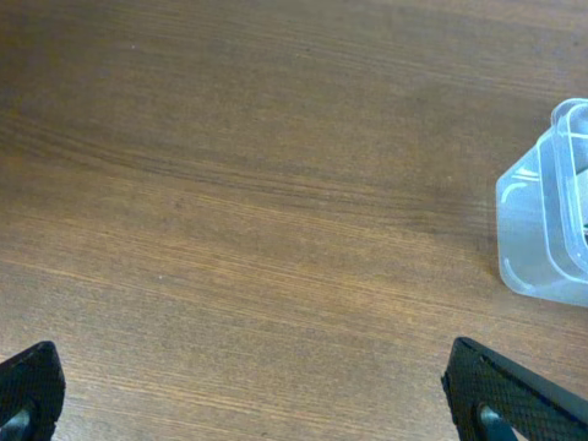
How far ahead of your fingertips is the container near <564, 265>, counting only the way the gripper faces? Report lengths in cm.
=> 15.1
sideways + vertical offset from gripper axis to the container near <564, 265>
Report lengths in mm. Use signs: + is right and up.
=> [203, -69]
